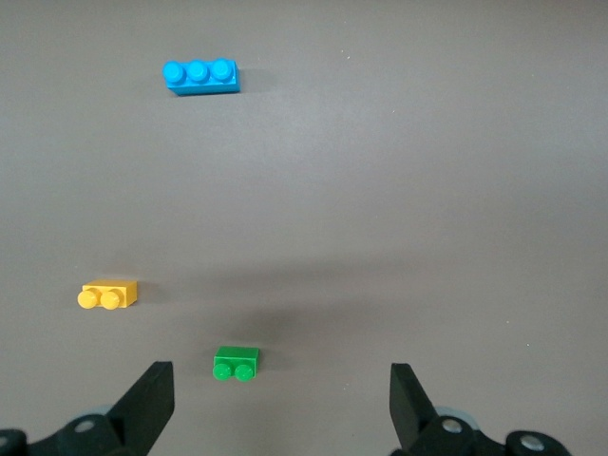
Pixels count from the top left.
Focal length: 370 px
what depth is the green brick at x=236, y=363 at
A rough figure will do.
54 cm
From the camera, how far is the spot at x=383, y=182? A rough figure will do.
56 cm
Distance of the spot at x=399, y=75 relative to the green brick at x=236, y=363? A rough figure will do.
49 cm
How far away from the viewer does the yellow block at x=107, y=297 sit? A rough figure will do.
51 cm
